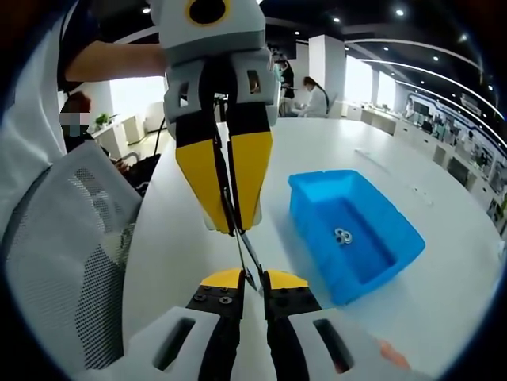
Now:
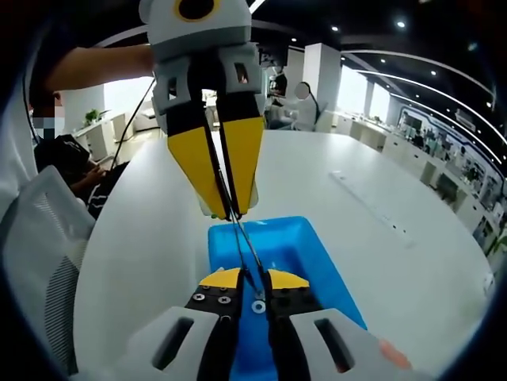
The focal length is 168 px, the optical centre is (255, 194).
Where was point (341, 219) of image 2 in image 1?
[374, 181]
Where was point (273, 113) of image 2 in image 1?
[285, 105]
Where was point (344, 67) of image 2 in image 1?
[348, 56]
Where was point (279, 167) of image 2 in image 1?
[312, 144]
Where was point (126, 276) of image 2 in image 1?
[196, 238]
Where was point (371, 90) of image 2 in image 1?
[377, 79]
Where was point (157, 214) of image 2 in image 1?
hidden
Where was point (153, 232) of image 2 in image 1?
hidden
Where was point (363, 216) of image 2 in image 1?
[390, 180]
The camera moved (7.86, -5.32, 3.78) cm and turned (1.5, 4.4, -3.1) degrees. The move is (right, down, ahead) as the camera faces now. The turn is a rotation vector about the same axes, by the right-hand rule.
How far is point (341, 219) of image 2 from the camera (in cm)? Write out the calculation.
Same point in image 1: (374, 181)
Lens distortion: too large to triangulate
Estimated depth ~ 28.5 cm
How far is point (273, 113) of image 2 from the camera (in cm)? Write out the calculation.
Same point in image 1: (285, 105)
Lens distortion: too large to triangulate
Estimated depth ~ 229.2 cm
